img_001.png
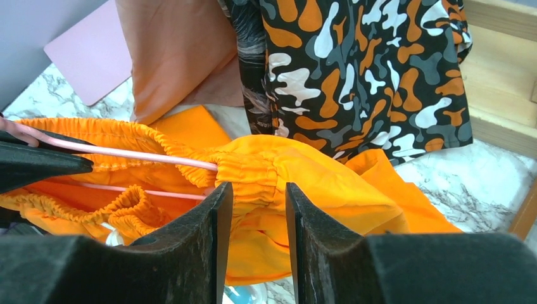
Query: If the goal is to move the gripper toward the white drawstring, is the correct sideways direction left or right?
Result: left
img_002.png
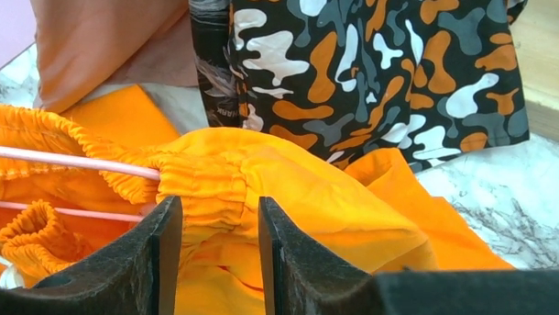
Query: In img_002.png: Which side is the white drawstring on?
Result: left
